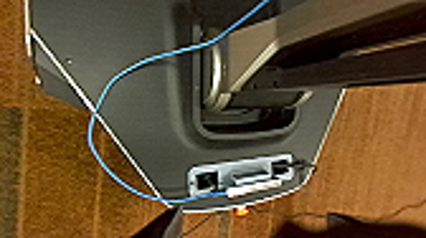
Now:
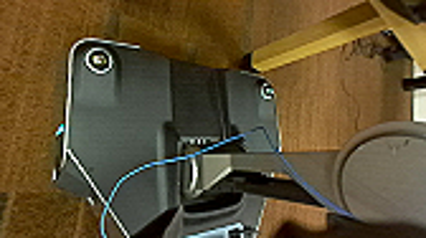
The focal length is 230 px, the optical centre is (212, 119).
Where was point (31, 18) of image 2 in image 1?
out of view
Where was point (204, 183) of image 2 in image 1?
[231, 81]
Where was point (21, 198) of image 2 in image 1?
[36, 115]
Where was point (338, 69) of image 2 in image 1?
out of view
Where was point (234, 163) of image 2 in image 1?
[281, 30]
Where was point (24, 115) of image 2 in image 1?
[20, 17]
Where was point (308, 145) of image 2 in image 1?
hidden
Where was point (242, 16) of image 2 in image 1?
out of view
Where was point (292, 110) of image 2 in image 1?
hidden
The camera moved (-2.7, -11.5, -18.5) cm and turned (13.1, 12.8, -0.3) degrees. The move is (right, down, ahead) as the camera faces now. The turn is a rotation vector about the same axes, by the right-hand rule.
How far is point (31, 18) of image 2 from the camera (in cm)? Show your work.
Match in image 1: out of view, so can't triangulate
Depth by eye ≈ 67.5 cm
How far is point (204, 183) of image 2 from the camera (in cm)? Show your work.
Match in image 1: (231, 81)
Lens distortion: small
Corrected for the turn = (231, 81) rotated by (-13.1, -12.8, 0.3) degrees = (179, 134)
Parallax in y = 134 − 183 = -49 px
Pixels from centre = 134 − 119 = 15 px
Depth = (focal length × move down − pixels from centre × move ahead) / parallax = (230 × (-11.5) − 15 × (-18.5)) / (-49) = (-2645 − (-277.5)) / (-49) = -2367.5 / (-49) = 48.3 cm
